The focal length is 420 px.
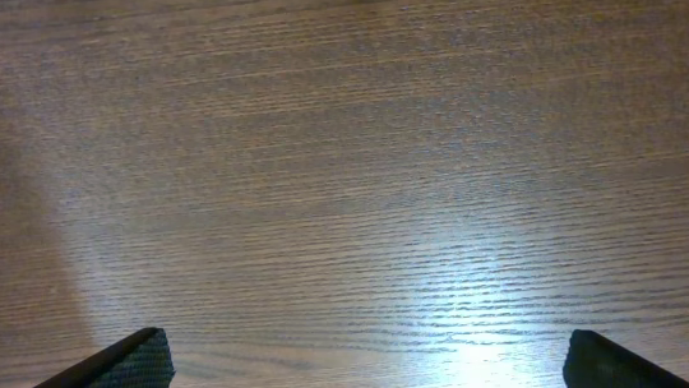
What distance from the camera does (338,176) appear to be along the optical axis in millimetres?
184

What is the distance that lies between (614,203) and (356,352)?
0.479 feet

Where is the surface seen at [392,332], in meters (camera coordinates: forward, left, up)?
(0.212, -0.025, -0.071)

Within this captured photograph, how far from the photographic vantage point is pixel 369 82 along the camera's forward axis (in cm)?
16.9

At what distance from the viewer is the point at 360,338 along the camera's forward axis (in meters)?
0.21

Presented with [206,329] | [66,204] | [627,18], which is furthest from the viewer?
[206,329]

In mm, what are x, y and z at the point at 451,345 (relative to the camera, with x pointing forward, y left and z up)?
(214, -56, -79)

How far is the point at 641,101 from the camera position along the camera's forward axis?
0.556ft

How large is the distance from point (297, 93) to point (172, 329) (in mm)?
136

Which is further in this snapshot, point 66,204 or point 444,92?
point 66,204

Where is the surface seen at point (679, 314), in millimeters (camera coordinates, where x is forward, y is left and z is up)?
(206, -175, -63)

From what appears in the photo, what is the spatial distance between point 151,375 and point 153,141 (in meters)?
0.12

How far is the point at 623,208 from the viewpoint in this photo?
18.6 centimetres

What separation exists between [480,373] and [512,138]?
0.425 feet

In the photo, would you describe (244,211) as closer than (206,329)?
Yes

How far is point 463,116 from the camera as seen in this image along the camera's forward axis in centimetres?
17.3

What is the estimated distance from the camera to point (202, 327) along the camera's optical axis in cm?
21.2

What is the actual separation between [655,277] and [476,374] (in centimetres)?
10.4

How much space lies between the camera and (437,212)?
18.8 cm

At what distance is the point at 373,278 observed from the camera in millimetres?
201

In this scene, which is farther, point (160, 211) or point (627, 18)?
point (160, 211)

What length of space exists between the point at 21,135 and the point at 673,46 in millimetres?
274

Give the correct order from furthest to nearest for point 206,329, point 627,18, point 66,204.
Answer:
point 206,329 → point 66,204 → point 627,18
